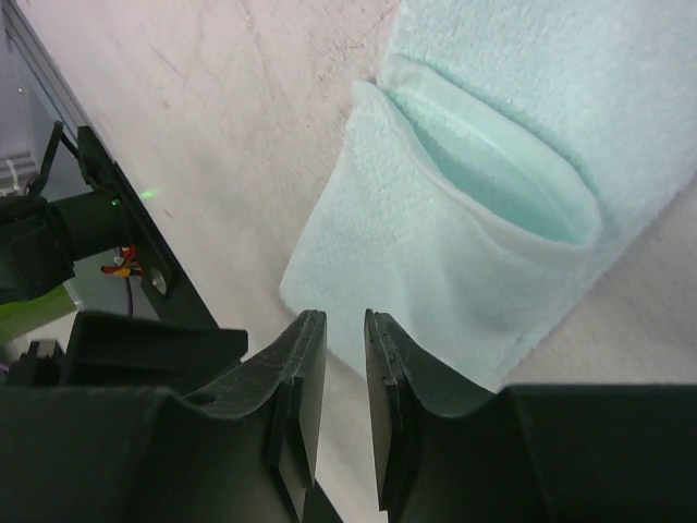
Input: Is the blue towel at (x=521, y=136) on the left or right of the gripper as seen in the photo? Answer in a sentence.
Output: I'm going with right.
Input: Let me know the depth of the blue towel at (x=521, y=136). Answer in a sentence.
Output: I'd estimate 14.8 centimetres.
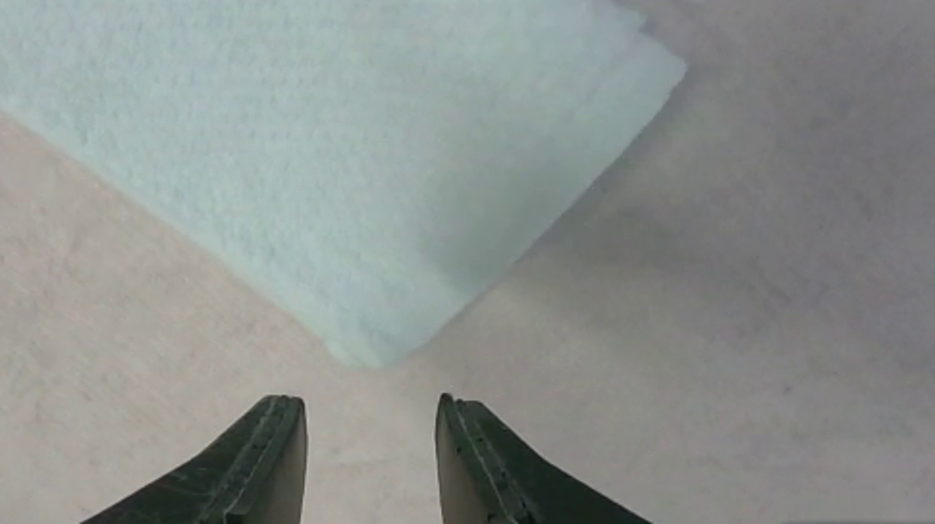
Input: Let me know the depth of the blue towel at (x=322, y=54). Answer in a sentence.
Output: I'd estimate 17.2 centimetres.
